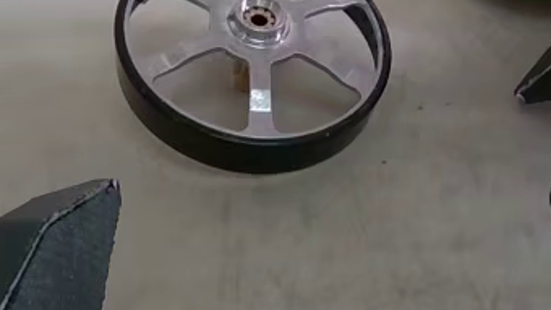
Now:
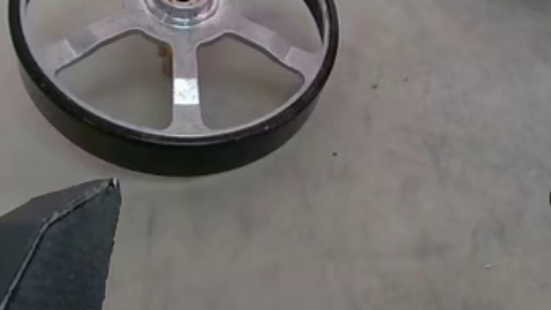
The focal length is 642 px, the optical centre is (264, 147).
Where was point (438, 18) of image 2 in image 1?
[479, 51]
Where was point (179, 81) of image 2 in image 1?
[255, 92]
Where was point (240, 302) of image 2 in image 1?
[301, 278]
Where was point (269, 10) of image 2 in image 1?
[332, 37]
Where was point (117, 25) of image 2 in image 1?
[204, 43]
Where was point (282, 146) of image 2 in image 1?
[339, 153]
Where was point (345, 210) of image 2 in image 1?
[393, 208]
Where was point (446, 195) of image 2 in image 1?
[481, 200]
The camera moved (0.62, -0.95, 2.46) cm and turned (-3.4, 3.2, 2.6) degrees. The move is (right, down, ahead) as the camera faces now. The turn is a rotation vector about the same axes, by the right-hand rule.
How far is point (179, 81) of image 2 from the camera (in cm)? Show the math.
In image 1: (255, 92)
Lens distortion: small
Without the rotation = (255, 92) rotated by (3.4, -3.2, -2.6) degrees = (216, 54)
Shift in x = 216 - 179 = 37 px
Pixels from centre = 216 - 264 = -48 px
Depth = (focal length * move right - pixels from centre * move ahead) / shift = (642 * 0.62 - (-48) * 2.46) / 37 = (398.04 - (-118.08)) / 37 = 516.12 / 37 = 13.9 cm
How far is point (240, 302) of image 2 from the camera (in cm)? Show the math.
In image 1: (301, 278)
Lens distortion: small
Without the rotation = (301, 278) rotated by (3.4, -3.2, -2.6) degrees = (270, 238)
Shift in y = 238 - 302 = -64 px
Pixels from centre = 238 - 147 = 91 px
Depth = (focal length * move down - pixels from centre * move ahead) / shift = (642 * (-0.95) - 91 * 2.46) / (-64) = (-609.9 - 223.86) / (-64) = -833.76 / (-64) = 13.0 cm
